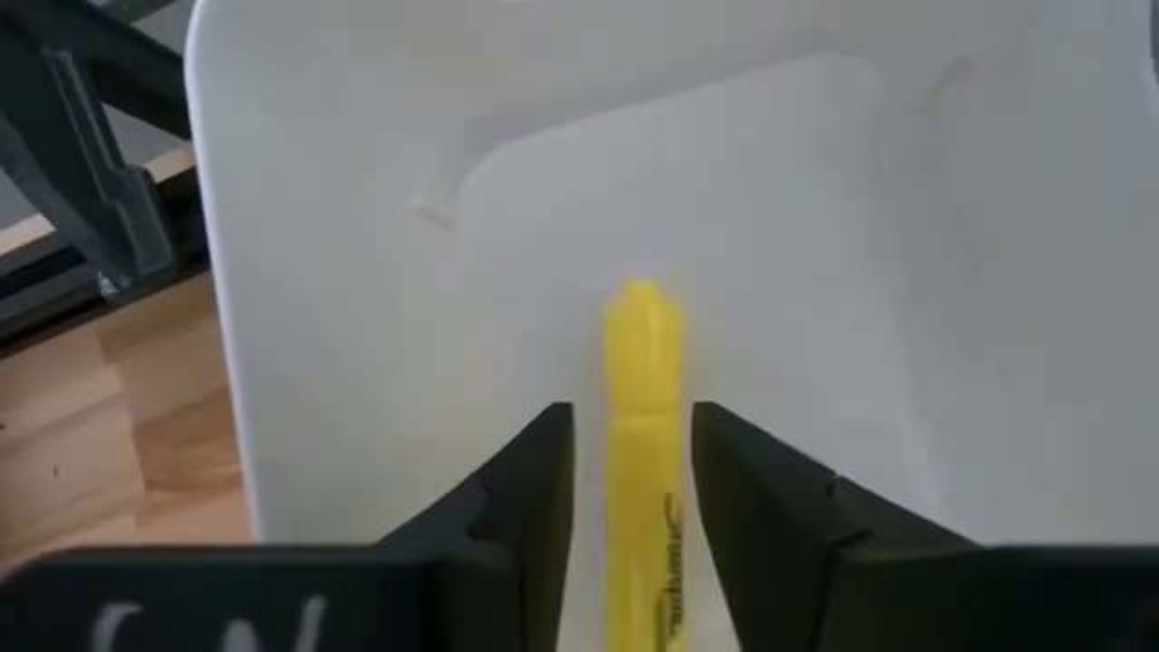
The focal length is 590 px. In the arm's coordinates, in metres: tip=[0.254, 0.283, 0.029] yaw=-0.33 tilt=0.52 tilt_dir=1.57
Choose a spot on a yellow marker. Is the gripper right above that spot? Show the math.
Yellow marker: pixel (645, 417)
Where the gripper would land: (641, 432)
Offset right in the picture ≈ 0.001 m
Offset up in the picture ≈ 0.003 m
Picture right, in the arm's axes = (cos(yaw), sin(yaw)) = (cos(-0.33), sin(-0.33)) = (0.946, -0.324)
Picture up, in the arm's axes = (-sin(yaw), cos(yaw)) = (0.324, 0.946)
Move = offset right × picture right + offset up × picture up = 0.001 × (0.946, -0.324) + 0.003 × (0.324, 0.946) = (0.002, 0.003) m
Goal = tip + move = (0.254, 0.283) + (0.002, 0.003) = (0.256, 0.286) m
Length of the move = √(0.002² + 0.003²) = 0.004 m
Lined up (within 0.02 m)? 0.004 < 0.02, so yes
